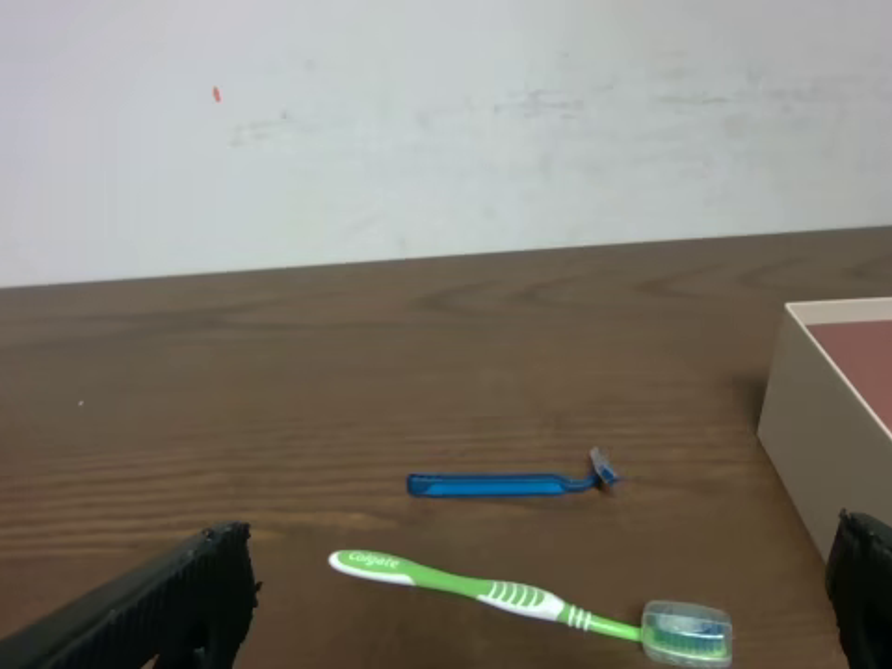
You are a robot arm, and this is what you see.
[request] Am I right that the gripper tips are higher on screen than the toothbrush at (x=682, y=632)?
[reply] yes
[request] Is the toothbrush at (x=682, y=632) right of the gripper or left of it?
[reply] right
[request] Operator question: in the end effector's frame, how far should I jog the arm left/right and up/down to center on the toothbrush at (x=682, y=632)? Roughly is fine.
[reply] right 0.06 metres / down 0.15 metres
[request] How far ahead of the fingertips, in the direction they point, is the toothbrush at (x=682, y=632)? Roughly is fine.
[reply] roughly 0.10 metres
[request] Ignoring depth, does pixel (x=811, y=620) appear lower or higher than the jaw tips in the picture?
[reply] lower
